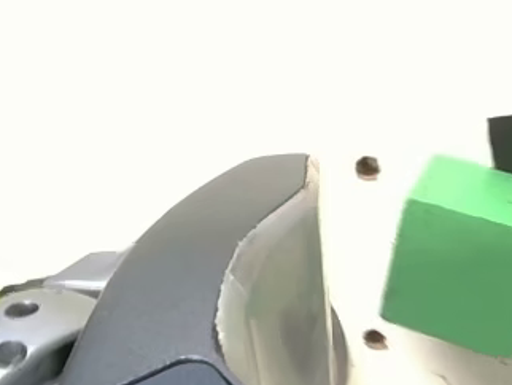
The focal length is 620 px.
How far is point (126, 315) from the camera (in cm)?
8.2
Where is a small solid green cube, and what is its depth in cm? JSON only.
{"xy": [476, 242], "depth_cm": 16.2}
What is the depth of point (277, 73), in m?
0.21
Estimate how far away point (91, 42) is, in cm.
22.9
